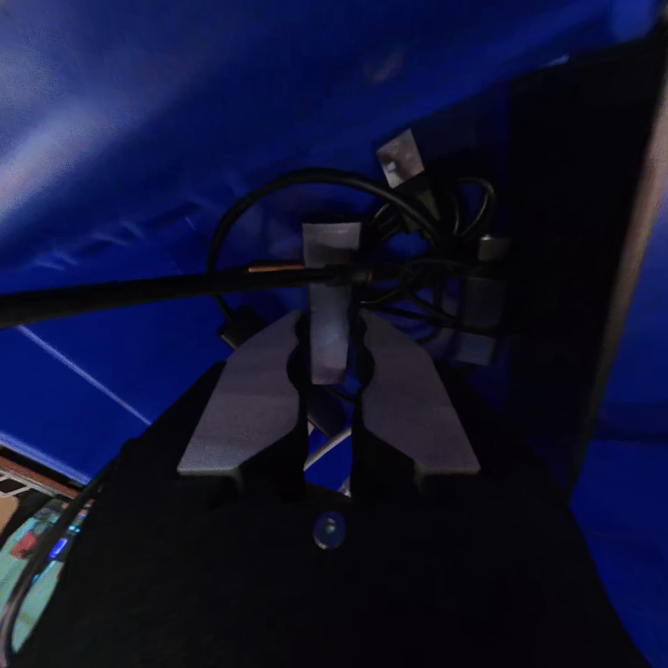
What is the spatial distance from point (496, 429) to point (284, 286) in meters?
0.068

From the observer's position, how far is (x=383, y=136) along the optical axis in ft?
0.295

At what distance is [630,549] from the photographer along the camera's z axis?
0.128 metres

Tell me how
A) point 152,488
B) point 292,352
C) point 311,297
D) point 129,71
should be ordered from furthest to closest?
point 311,297 > point 292,352 > point 152,488 > point 129,71

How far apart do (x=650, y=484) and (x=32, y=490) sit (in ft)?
9.548

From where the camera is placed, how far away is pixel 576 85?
0.147ft

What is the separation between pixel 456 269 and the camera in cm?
9.1

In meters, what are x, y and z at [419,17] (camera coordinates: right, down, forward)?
(0.022, -0.080, 0.071)

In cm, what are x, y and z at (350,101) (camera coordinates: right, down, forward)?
(0.5, -7.1, 8.6)

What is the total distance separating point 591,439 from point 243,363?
0.199 meters

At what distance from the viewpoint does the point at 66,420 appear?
9.4 centimetres

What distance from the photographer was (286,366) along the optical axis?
91 mm

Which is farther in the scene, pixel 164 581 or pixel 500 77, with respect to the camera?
pixel 500 77

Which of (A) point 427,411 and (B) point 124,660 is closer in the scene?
(B) point 124,660

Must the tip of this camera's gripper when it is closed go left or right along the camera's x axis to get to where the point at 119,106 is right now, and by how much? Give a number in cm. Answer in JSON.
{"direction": "left", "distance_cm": 2.7}

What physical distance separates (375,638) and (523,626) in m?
0.021

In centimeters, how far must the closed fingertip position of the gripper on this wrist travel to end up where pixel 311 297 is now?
2.6

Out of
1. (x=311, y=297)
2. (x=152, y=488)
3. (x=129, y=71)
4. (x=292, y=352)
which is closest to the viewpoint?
(x=129, y=71)

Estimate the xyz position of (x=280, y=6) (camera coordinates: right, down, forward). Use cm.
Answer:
(-1.3, -8.2, 7.0)

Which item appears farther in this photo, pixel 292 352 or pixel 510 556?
pixel 292 352

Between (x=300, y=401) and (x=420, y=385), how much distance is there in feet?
0.117

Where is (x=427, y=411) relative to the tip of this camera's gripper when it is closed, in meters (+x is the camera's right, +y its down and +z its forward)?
(0.027, 0.031, -0.067)

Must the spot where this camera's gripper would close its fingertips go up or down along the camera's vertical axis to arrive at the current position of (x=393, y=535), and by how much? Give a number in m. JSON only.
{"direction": "down", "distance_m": 0.045}

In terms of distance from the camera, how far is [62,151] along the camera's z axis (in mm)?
46

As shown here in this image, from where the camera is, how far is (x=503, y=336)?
98 mm

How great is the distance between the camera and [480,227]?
3.69 inches

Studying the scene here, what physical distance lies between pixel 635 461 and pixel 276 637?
204mm
